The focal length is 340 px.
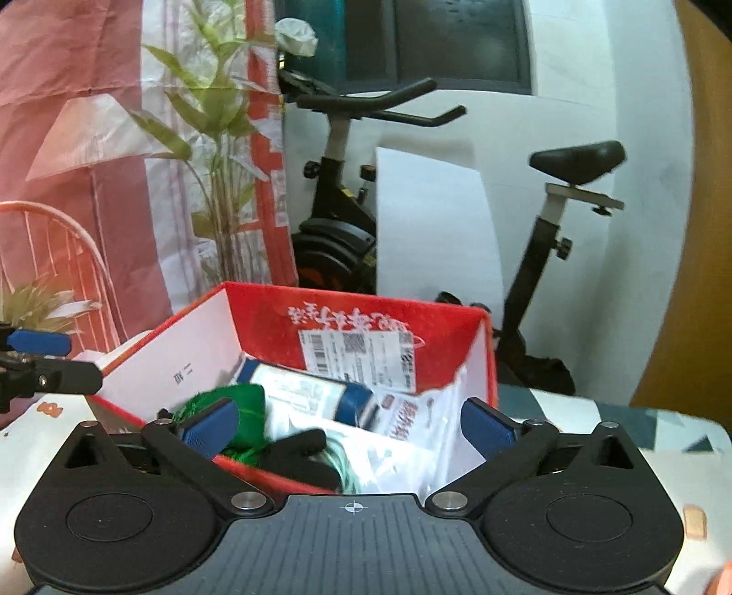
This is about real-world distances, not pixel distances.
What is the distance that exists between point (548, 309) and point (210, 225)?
1.039 meters

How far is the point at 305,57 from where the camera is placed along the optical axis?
42.12 inches

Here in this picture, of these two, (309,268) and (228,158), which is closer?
(228,158)

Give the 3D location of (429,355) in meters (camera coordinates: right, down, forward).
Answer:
(0.082, 0.037, 0.346)

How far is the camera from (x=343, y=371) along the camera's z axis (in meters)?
0.388

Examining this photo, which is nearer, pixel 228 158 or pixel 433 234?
pixel 228 158

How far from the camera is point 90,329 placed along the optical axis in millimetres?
450

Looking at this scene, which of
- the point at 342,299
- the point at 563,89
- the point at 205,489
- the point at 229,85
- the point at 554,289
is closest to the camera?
the point at 205,489

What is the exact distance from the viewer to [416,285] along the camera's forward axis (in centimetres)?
82.0

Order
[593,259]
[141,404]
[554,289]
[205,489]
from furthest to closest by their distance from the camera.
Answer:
[554,289] → [593,259] → [141,404] → [205,489]

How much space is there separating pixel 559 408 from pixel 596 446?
14.36 inches

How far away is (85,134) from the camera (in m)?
0.348

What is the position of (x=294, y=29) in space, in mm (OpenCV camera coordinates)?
(-214, -1126, 956)

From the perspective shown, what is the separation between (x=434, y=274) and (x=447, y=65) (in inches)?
32.14

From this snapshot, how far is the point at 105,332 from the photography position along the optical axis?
48.0 centimetres

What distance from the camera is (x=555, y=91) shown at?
2.333 feet

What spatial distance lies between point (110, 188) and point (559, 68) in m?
1.179

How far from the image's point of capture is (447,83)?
0.937m

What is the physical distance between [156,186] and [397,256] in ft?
1.846

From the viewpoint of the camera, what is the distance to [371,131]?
40.24 inches

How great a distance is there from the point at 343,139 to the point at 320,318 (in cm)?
65.7

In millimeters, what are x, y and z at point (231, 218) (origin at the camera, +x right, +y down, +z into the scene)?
(-259, -222, 693)

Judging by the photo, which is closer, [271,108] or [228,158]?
[228,158]
